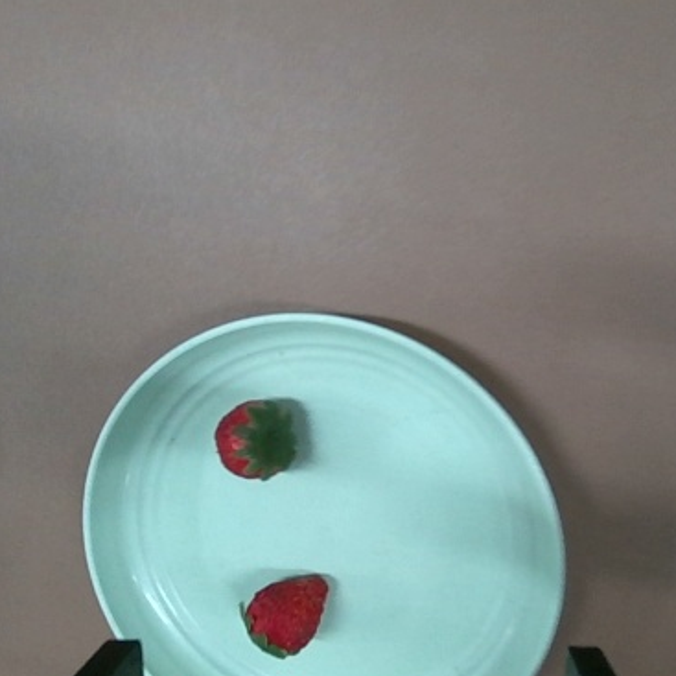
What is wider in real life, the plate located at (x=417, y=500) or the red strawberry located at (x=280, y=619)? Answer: plate
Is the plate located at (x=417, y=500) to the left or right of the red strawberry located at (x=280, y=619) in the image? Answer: right
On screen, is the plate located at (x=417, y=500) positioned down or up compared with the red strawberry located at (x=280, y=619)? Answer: up
